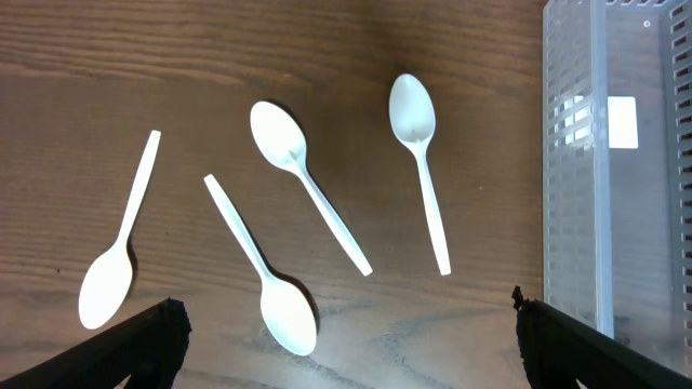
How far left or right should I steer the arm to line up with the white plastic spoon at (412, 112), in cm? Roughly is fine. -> right 5cm
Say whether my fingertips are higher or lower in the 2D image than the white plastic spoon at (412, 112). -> lower
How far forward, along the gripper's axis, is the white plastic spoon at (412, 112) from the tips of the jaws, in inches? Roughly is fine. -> roughly 9in
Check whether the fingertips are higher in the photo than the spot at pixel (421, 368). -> yes
